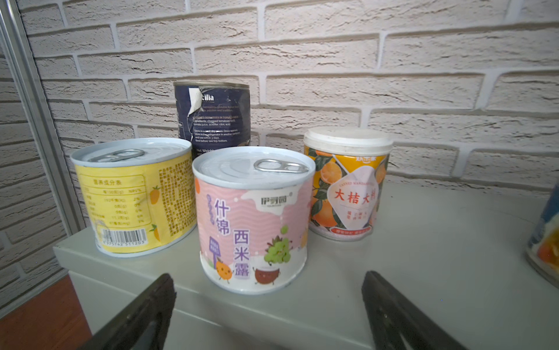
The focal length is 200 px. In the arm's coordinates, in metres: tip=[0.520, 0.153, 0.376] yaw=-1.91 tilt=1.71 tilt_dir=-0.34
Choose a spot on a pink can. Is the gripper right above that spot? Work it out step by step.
Pink can: at (253, 183)
Spot straight below the gripper: (266, 314)
Gap right in the image ≈ -0.005 m
Gap up in the image ≈ 0.013 m
Image right, in the arm's axes = (cos(yaw), sin(yaw)) = (cos(-1.91), sin(-1.91)) = (-0.333, -0.943)
Image up, in the arm's axes = (-sin(yaw), cos(yaw)) = (0.943, -0.333)
Move = gap right · image right + gap up · image up = -0.005 · (-0.333, -0.943) + 0.013 · (0.943, -0.333) = (0.014, 0.000) m
New position = tip + move = (0.520, 0.153) + (0.014, 0.000) = (0.534, 0.153) m
Distance to move = √(0.014² + 0.000²) = 0.014 m
Lined up (within 0.02 m)? 0.014 < 0.02, so yes
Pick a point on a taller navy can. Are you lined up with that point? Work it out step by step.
Taller navy can: at (212, 105)
Spot straight below the gripper: (266, 314)
Gap right in the image ≈ -0.045 m
Gap up in the image ≈ 0.108 m
Image right, in the arm's axes = (cos(yaw), sin(yaw)) = (cos(-1.91), sin(-1.91)) = (-0.333, -0.943)
Image up, in the arm's axes = (-sin(yaw), cos(yaw)) = (0.943, -0.333)
Move = gap right · image right + gap up · image up = -0.045 · (-0.333, -0.943) + 0.108 · (0.943, -0.333) = (0.117, 0.006) m
New position = tip + move = (0.520, 0.153) + (0.117, 0.006) = (0.637, 0.159) m
Distance to move = √(0.117² + 0.006²) = 0.117 m
Lined up (within 0.02 m)? 0.117 ≥ 0.02, so no
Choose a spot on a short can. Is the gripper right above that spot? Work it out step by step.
Short can: at (134, 175)
Spot straight below the gripper: (266, 314)
Gap right in the image ≈ -0.079 m
Gap up in the image ≈ 0.040 m
Image right, in the arm's axes = (cos(yaw), sin(yaw)) = (cos(-1.91), sin(-1.91)) = (-0.333, -0.943)
Image up, in the arm's axes = (-sin(yaw), cos(yaw)) = (0.943, -0.333)
Move = gap right · image right + gap up · image up = -0.079 · (-0.333, -0.943) + 0.040 · (0.943, -0.333) = (0.064, 0.061) m
New position = tip + move = (0.520, 0.153) + (0.064, 0.061) = (0.584, 0.214) m
Distance to move = √(0.064² + 0.061²) = 0.088 m
Lined up (within 0.02 m)? 0.088 ≥ 0.02, so no
